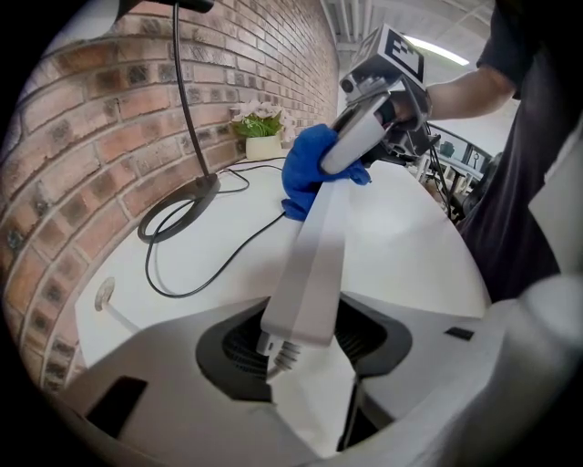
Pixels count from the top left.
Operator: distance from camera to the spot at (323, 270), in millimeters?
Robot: 95 mm.
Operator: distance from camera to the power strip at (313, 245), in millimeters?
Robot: 105 mm.
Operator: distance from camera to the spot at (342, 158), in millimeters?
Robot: 126 mm.
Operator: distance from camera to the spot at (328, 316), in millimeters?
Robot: 74 mm.
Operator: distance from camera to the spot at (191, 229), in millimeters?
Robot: 174 mm.
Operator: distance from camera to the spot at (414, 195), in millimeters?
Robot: 259 mm.
